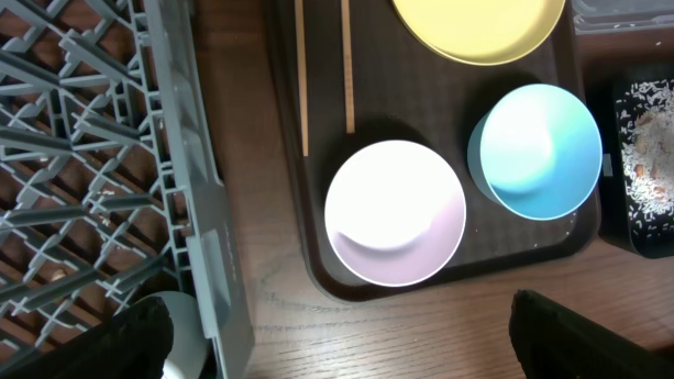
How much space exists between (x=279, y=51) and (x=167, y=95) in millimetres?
137

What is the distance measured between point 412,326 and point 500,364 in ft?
0.339

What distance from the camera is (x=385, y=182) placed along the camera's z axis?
13.16 inches

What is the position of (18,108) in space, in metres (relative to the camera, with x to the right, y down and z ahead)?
(-0.258, -0.066, 0.285)

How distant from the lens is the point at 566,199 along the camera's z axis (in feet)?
1.097

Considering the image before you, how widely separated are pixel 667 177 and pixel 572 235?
12.7 cm

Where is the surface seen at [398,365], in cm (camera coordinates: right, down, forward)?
(6.0, 17.0, 34.5)

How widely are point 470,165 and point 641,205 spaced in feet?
0.659

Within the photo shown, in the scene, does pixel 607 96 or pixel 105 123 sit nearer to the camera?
pixel 105 123

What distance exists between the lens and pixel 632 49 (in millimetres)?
381

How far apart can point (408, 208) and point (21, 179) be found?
32.5 cm

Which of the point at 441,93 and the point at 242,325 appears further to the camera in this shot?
the point at 441,93

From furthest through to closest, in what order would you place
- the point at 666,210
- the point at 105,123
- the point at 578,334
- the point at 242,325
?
1. the point at 666,210
2. the point at 242,325
3. the point at 105,123
4. the point at 578,334

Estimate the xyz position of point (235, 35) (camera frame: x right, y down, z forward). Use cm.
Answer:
(-9.2, -14.1, 32.3)

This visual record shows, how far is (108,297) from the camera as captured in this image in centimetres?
30.2

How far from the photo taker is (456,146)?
351mm

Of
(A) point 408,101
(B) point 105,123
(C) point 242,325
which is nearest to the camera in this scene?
(B) point 105,123

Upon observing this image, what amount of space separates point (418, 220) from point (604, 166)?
0.658ft

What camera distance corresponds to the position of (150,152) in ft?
1.002

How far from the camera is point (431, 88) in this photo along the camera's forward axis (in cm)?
34.7

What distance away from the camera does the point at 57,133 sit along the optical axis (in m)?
0.286

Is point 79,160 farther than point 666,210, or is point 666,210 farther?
point 666,210

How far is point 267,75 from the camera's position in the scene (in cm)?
32.7
